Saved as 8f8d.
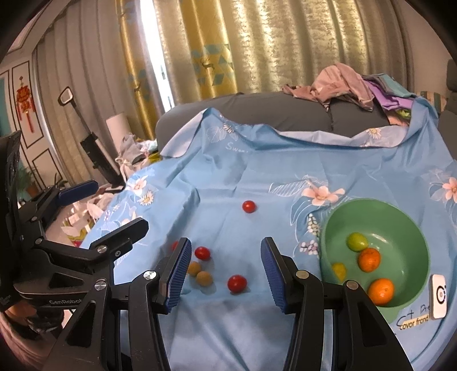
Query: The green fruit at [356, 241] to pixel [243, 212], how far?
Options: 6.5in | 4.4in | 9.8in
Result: 9.8in
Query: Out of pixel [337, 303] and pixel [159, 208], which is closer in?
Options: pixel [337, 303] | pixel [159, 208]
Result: pixel [337, 303]
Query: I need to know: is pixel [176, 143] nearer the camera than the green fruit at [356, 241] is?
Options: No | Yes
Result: No
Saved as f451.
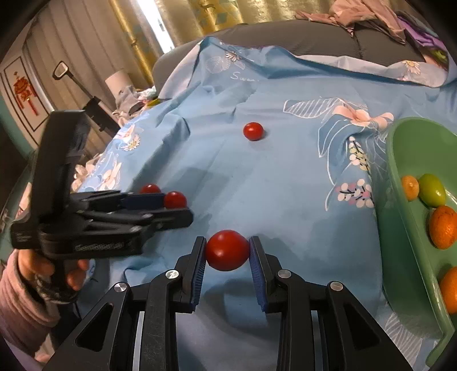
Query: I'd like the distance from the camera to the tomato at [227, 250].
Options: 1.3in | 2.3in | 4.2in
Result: 4.2in
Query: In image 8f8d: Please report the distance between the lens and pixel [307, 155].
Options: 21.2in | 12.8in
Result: 21.2in
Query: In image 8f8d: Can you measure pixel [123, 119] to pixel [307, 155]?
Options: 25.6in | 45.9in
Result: 45.9in
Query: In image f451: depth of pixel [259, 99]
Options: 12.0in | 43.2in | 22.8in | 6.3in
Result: 12.0in
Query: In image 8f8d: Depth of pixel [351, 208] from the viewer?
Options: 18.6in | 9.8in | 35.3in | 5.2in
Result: 9.8in
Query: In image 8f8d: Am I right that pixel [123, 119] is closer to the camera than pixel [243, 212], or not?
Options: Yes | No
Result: No
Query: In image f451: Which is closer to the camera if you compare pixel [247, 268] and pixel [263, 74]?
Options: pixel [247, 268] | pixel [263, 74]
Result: pixel [247, 268]
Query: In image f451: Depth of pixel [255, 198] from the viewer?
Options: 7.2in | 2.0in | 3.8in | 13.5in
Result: 7.2in
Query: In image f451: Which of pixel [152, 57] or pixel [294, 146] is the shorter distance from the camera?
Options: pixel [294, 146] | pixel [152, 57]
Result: pixel [294, 146]
